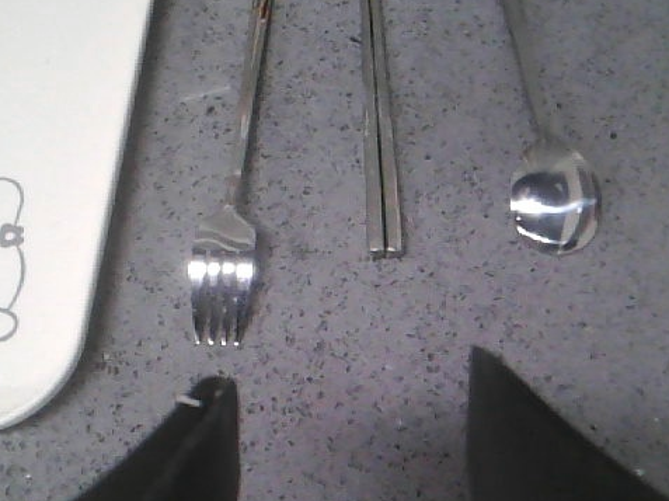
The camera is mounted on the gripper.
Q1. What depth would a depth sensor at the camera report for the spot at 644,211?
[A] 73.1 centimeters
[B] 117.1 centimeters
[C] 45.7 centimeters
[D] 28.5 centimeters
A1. D

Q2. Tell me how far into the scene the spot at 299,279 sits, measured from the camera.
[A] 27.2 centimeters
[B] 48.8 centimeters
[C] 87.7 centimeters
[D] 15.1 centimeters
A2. A

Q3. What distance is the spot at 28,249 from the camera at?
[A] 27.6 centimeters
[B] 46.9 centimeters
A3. A

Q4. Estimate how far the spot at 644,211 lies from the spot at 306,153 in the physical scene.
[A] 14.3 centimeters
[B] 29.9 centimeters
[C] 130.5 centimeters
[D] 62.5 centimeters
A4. A

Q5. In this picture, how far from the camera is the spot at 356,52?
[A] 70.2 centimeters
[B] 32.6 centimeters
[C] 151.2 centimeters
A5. B

